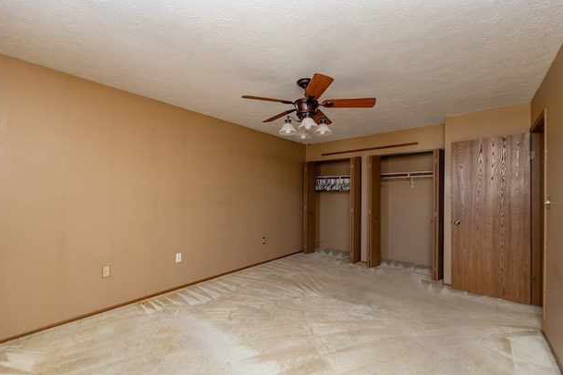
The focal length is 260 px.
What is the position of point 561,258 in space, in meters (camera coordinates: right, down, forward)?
(2.11, 0.54, 2.01)

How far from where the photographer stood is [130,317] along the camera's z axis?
2647 millimetres

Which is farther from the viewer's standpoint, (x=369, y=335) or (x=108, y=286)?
(x=108, y=286)

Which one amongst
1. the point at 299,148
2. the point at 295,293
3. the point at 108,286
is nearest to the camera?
the point at 108,286

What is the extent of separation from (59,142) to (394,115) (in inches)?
158

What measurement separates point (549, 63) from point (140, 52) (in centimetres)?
346

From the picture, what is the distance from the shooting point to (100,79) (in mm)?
2637

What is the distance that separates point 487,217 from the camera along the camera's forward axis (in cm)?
339

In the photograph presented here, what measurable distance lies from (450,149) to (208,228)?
12.0ft

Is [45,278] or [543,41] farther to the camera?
[45,278]

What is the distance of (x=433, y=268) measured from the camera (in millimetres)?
3952

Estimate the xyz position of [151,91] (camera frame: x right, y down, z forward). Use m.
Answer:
(-1.48, -1.09, 2.94)

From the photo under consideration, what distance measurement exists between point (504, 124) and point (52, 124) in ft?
16.9

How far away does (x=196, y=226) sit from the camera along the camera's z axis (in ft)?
12.0

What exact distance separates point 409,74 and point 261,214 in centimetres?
310

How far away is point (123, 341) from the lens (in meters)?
2.22

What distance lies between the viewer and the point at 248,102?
10.6 ft

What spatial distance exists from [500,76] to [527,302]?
8.50 ft

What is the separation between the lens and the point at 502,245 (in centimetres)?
328

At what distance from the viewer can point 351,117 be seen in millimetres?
3798

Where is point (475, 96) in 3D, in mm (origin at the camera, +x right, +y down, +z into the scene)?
(2231, -1041, 3058)

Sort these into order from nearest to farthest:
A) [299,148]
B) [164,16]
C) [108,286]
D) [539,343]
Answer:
[164,16] → [539,343] → [108,286] → [299,148]
